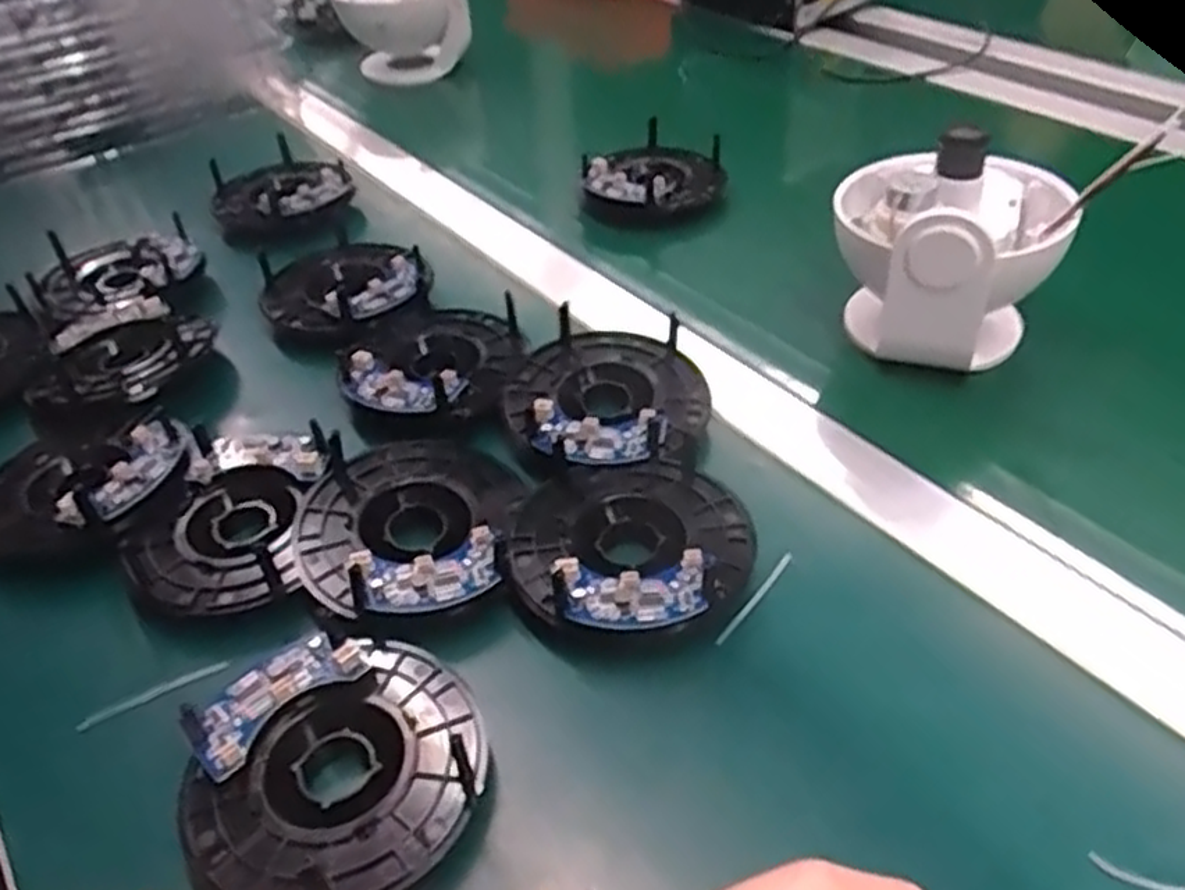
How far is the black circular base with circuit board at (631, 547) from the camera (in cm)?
39.5
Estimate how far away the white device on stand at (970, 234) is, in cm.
49.9
